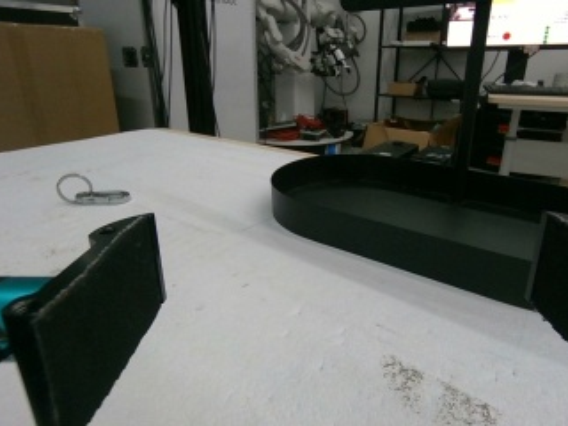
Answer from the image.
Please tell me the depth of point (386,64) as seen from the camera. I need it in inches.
Point (386,64) sits about 137.1 inches away.

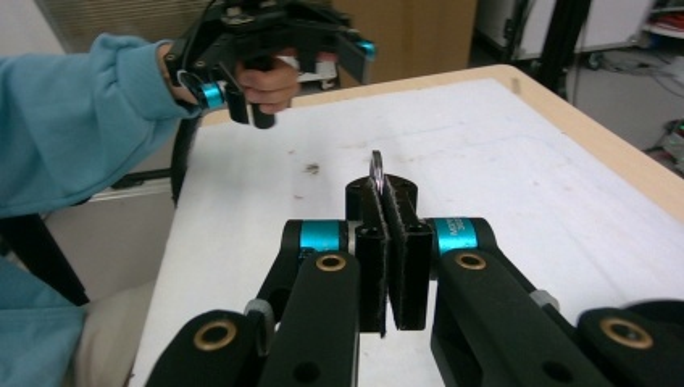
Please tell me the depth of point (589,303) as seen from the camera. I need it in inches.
Point (589,303) sits about 11.1 inches away.

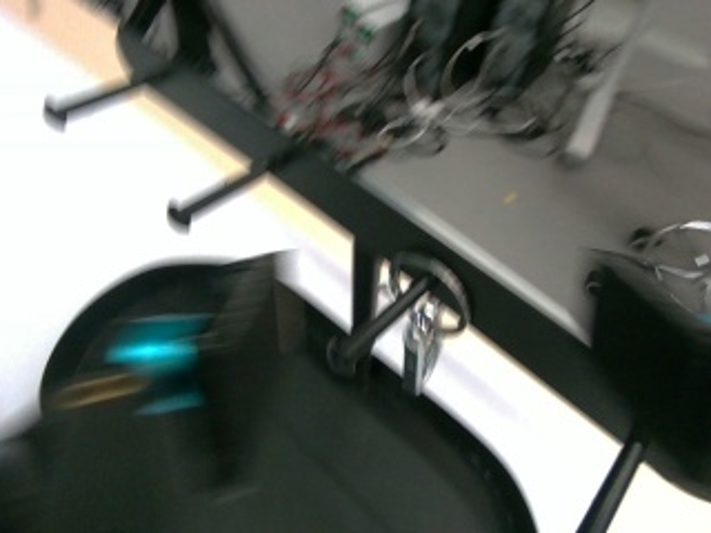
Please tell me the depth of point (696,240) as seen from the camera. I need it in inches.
Point (696,240) sits about 52.7 inches away.

